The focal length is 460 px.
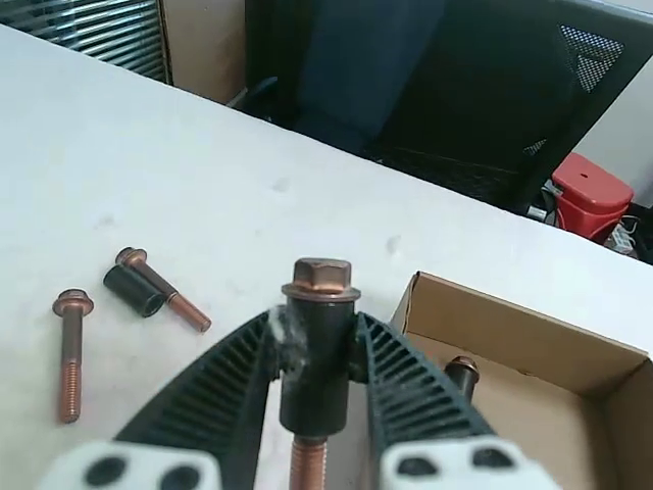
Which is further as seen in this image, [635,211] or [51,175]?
[635,211]

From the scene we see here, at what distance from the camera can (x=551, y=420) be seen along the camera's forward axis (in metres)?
0.30

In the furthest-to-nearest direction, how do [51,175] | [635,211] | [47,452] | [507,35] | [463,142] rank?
[635,211] > [463,142] > [507,35] > [51,175] > [47,452]

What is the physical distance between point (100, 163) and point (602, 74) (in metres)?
0.55

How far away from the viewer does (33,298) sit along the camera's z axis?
0.911 feet

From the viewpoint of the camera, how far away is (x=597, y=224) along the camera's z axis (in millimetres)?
1389

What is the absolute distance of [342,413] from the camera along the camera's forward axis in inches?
4.91

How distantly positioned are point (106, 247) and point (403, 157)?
0.47m

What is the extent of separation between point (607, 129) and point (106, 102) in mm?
2274

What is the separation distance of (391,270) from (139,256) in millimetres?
190

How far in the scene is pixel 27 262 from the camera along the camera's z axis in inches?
11.71

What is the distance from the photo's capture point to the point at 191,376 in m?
0.10

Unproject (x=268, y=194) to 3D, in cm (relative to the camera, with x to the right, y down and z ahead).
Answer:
(-6.1, -4.6, 42.0)

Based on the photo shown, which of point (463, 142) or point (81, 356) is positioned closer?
point (81, 356)

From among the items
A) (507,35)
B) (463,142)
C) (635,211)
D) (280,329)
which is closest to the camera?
(280,329)

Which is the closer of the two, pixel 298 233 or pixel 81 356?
pixel 81 356

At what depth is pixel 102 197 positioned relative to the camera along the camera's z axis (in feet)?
1.19

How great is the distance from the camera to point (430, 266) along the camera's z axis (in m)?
0.39

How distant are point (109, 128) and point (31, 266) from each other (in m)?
0.20

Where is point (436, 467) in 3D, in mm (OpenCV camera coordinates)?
(16, 35, 74)

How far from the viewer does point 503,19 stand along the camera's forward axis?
48.0 centimetres

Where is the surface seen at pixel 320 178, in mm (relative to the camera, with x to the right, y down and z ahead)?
(-15, -67, 461)

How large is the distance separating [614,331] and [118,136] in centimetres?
47.5
